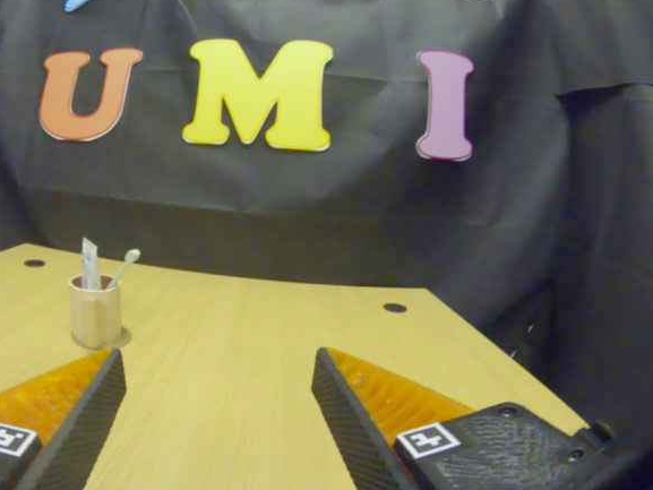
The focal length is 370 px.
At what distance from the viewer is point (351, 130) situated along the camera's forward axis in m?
0.806

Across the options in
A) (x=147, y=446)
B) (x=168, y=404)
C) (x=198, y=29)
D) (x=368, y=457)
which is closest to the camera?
(x=368, y=457)

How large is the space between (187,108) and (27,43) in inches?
24.71

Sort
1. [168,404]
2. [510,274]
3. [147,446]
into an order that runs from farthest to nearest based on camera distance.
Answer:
1. [510,274]
2. [168,404]
3. [147,446]

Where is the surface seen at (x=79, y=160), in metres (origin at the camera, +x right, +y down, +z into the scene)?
(-0.620, -0.240, 0.743)

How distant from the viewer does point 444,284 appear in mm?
913

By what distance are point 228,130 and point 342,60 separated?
0.347m

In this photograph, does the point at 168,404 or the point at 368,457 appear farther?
the point at 168,404

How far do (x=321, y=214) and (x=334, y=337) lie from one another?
0.346m

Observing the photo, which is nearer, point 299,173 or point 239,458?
point 239,458

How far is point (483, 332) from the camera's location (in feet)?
3.069

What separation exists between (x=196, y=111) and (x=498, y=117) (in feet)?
2.514

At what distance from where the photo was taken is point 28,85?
0.678m

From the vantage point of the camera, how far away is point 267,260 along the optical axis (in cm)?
85.9

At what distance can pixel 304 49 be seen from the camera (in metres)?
0.767

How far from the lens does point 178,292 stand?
0.701 metres

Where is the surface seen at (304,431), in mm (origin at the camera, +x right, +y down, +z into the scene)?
(-7, 242, 367)

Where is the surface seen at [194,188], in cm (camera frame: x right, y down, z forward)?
(-30.7, -14.9, 79.6)

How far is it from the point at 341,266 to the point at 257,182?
0.303 metres

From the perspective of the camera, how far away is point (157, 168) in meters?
0.777

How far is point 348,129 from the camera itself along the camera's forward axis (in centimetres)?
80.5

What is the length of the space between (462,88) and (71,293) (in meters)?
0.939

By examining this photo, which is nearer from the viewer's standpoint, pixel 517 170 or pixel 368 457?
pixel 368 457
